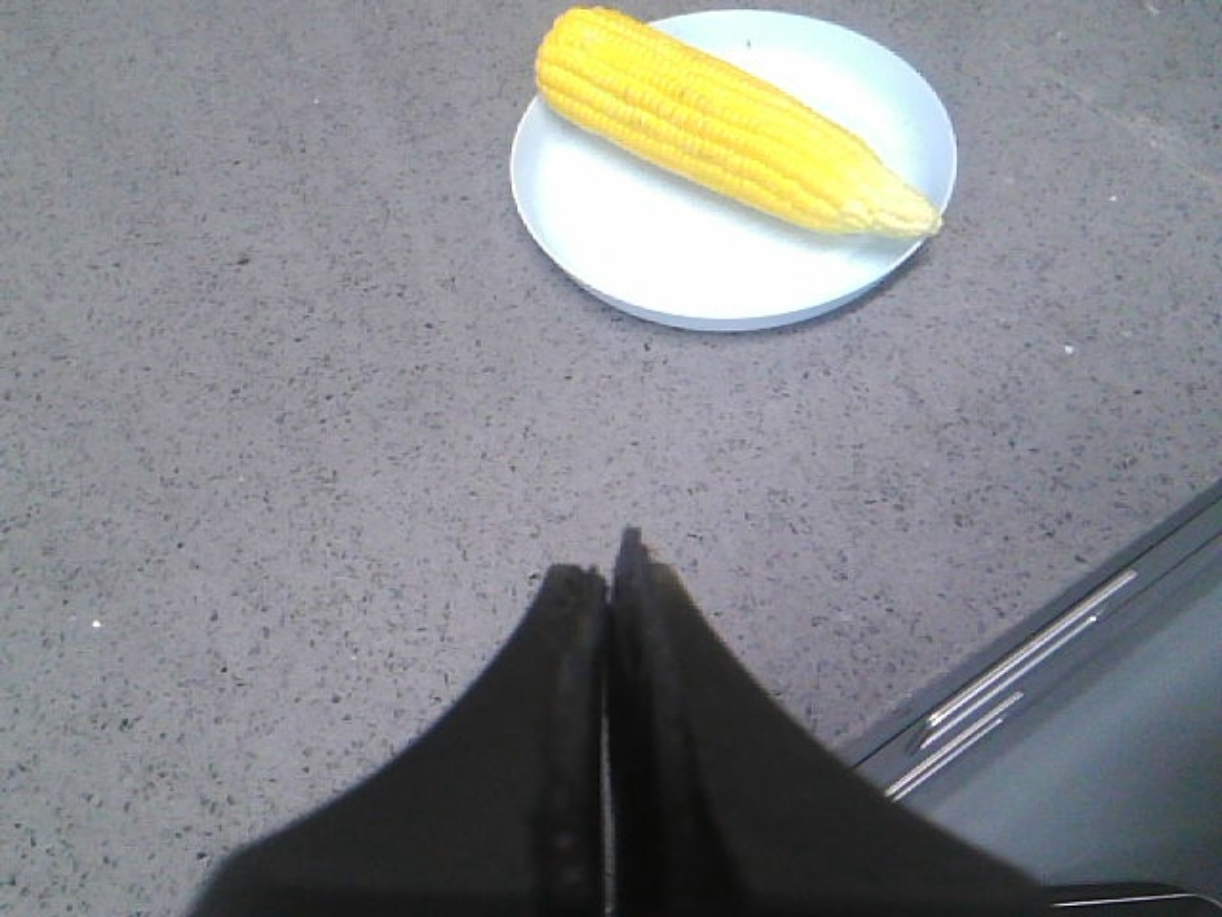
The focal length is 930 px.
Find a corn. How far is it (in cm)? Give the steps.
Pixel: (701, 119)
Edges: (543, 43), (937, 229)
Size in the image = √((937 - 543)² + (229 - 43)²) = 436 px
Actual size ≈ 17.6 cm
Distance = focal length × actual size / size in the image = 930 × 17.6 / 436 = 37.5 cm
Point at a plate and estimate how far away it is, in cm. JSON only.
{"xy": [659, 247], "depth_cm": 38.2}
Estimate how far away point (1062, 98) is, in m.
0.417
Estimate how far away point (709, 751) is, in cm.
7.5
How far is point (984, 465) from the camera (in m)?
0.323
